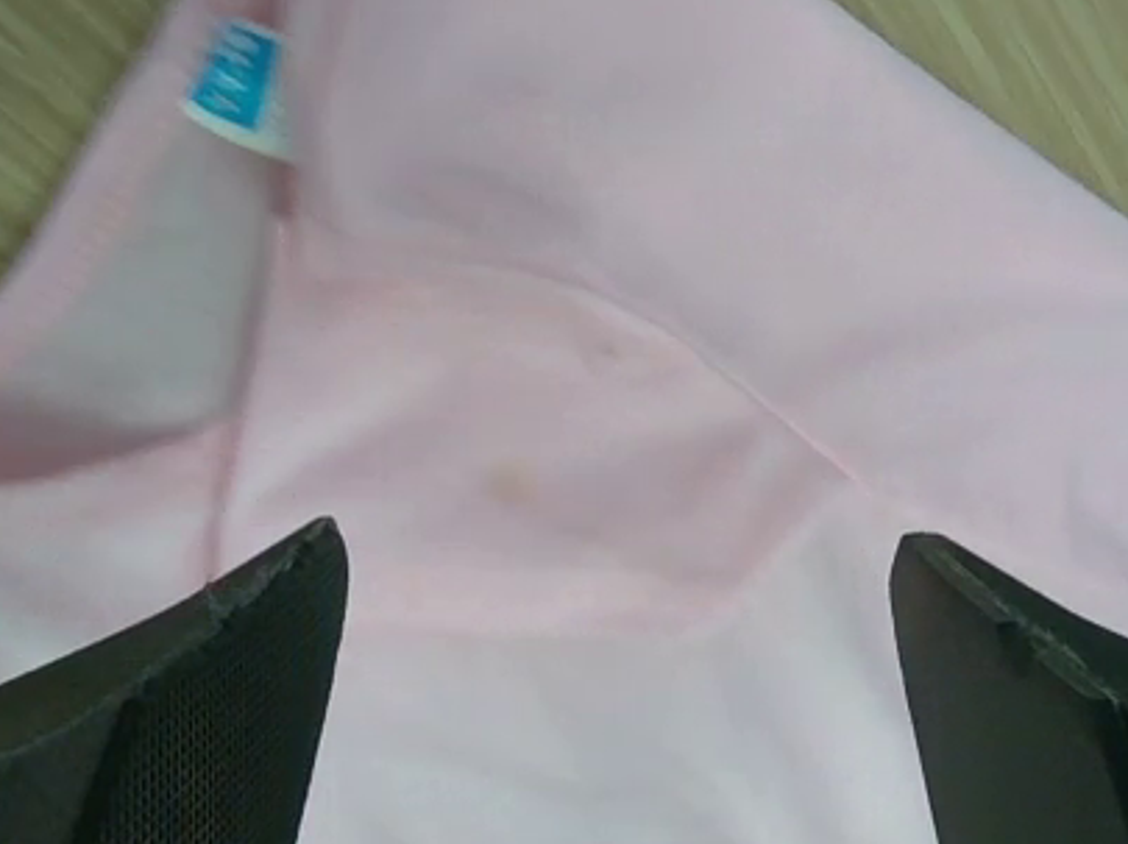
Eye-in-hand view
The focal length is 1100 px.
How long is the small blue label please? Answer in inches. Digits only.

0.8

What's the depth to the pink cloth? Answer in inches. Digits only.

11.1

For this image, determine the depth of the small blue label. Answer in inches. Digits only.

8.9

